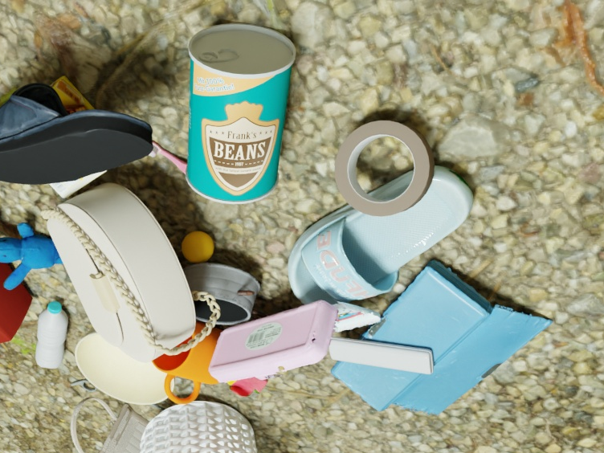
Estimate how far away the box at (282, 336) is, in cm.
90.3
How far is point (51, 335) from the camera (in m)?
1.100
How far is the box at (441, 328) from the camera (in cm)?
90.7
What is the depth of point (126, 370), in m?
1.027
